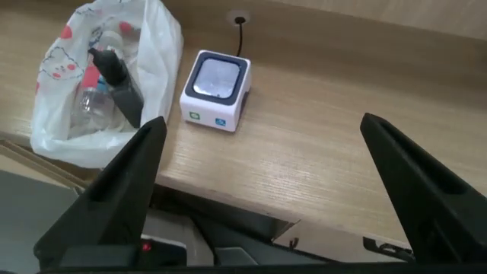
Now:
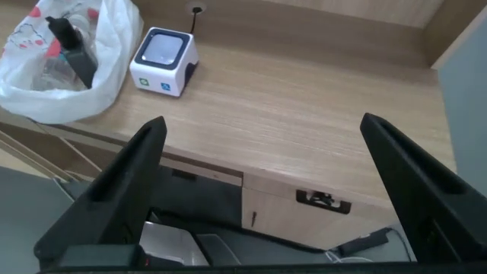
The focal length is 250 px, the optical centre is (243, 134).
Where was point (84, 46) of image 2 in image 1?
[130, 81]
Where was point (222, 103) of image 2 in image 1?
[283, 140]
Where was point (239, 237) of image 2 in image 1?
[267, 250]
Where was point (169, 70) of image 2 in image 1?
[226, 105]
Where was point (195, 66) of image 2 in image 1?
[248, 93]
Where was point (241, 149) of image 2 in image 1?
[311, 199]
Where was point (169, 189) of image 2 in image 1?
[192, 199]
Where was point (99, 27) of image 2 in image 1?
[141, 51]
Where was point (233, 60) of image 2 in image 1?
[289, 84]
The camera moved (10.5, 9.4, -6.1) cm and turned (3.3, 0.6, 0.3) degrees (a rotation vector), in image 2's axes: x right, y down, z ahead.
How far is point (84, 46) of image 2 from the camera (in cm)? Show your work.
Match in image 1: (130, 81)
Lens distortion: small
With the camera's turn undone = (130, 81) rotated by (-3.3, -0.6, -0.3) degrees = (128, 96)
Shift in y = 96 − 46 = 50 px
Pixels from centre = 96 − 134 = -38 px
Depth = (focal length × move down − pixels from centre × move ahead) ÷ shift = (250 × 9.4 − (-38) × (-6.1)) ÷ 50 = (2350 − 231.8) ÷ 50 = 2118.2 ÷ 50 = 42.4 cm
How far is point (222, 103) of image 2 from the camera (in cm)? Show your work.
Match in image 1: (283, 140)
Lens distortion: small
With the camera's turn undone = (283, 140) rotated by (-3.3, -0.6, -0.3) degrees = (281, 154)
Shift in x = 281 − 222 = 59 px
Pixels from centre = 281 − 243 = 38 px
Depth = (focal length × move right − pixels from centre × move ahead) ÷ shift = (250 × 10.5 − 38 × (-6.1)) ÷ 59 = (2625 − (-231.8)) ÷ 59 = 2856.8 ÷ 59 = 48.4 cm
